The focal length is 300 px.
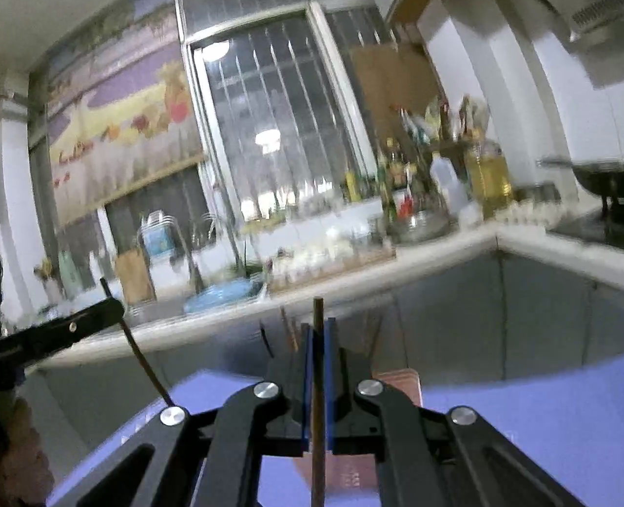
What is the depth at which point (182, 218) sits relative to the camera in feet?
4.565

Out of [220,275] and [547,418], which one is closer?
[547,418]

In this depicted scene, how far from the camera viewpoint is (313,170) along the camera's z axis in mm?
1512

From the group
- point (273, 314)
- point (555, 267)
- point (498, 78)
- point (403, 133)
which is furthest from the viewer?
point (403, 133)

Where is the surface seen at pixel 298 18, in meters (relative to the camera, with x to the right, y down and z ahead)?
(-0.086, -1.358, 1.339)

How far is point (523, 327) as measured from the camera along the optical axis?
73.5 centimetres

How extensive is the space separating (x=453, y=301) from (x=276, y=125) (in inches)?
47.76

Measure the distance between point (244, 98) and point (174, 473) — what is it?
168.1cm

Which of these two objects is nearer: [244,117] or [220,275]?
[220,275]

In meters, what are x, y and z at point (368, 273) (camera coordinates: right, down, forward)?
(0.158, 0.055, 0.823)

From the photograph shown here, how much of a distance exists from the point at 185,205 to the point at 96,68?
111.8 centimetres

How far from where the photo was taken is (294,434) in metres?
0.068

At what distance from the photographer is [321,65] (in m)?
1.426

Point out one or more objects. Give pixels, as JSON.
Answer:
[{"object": "brown chopstick", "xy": [317, 435]}, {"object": "barred window", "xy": [277, 113]}]

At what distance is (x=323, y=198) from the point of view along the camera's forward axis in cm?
133.1

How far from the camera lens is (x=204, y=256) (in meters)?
1.327

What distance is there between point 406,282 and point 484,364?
0.464 metres

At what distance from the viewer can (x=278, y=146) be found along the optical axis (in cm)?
148.7
